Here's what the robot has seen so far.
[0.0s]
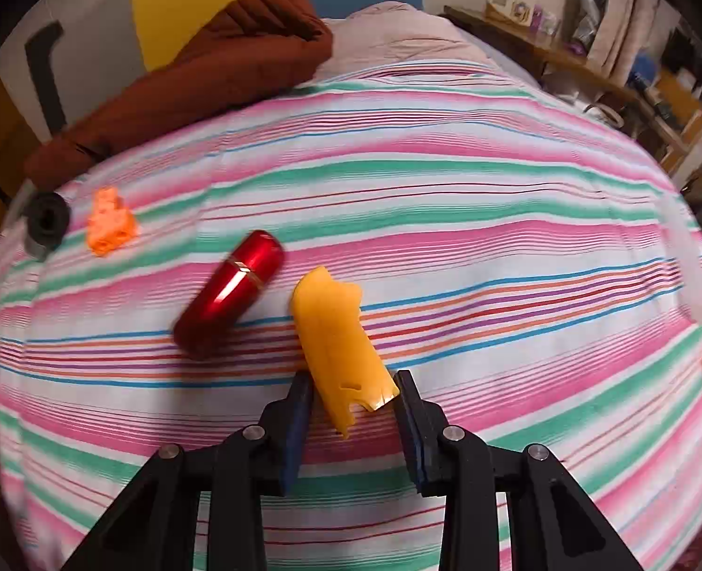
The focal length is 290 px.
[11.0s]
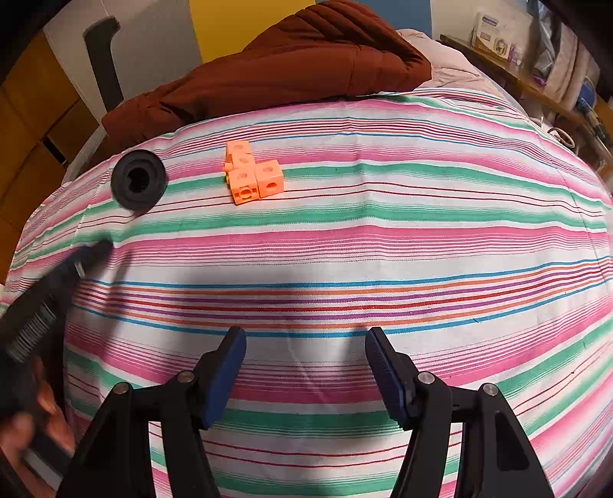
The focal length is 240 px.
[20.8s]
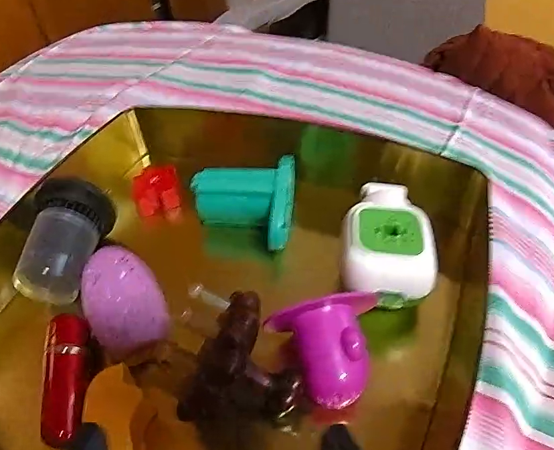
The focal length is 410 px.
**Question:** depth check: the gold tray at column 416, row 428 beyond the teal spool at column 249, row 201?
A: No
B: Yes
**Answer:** A

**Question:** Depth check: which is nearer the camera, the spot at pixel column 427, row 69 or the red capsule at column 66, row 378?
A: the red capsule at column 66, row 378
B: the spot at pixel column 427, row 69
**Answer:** A

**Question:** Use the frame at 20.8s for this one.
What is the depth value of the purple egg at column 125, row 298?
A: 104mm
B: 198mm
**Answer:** B

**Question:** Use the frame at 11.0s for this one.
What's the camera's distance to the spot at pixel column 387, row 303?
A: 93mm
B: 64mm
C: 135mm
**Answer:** C

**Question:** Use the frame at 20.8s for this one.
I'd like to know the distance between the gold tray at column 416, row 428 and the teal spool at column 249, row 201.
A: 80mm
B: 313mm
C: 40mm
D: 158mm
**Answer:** D

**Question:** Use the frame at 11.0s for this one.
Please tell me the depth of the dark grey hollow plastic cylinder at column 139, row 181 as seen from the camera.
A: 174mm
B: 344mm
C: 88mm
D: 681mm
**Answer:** A

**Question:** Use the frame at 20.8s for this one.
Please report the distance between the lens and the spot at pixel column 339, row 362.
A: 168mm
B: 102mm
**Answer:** A

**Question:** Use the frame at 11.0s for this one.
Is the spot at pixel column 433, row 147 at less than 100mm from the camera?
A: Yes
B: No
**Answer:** B

